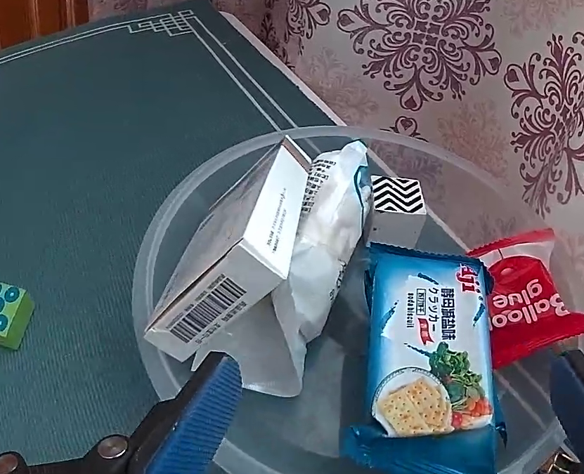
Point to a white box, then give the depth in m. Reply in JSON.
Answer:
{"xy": [234, 277], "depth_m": 0.136}

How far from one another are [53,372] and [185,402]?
0.128 metres

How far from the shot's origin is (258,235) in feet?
0.450

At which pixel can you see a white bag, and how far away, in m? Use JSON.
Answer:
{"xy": [325, 262], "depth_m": 0.182}

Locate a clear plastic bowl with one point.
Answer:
(171, 234)

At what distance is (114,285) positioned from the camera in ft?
0.724

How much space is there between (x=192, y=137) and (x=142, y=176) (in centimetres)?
5.3

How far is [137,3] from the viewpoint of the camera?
1.541ft

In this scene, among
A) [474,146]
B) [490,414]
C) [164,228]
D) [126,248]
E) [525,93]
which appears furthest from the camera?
[474,146]

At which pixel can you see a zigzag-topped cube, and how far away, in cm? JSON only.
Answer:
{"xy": [399, 199], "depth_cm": 23.3}

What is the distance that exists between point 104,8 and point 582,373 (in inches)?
22.60

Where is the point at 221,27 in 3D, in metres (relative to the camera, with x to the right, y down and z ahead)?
(-0.091, -0.234, 0.450)

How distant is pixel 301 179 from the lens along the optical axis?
19.5 cm

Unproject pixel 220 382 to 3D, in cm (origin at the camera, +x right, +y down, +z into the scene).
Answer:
(-2.1, 3.9, 11.2)

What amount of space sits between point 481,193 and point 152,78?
0.299 metres

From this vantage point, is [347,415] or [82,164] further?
[82,164]

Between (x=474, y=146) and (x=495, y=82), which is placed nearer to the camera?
(x=495, y=82)

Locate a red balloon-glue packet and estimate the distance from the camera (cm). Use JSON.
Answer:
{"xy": [526, 305], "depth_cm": 18.6}

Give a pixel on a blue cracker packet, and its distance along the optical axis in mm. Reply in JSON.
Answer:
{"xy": [431, 361], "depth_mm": 146}

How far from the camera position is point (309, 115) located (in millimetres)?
340

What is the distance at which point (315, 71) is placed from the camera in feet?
1.217

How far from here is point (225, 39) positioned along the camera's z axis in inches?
16.88

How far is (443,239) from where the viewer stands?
10.19 inches
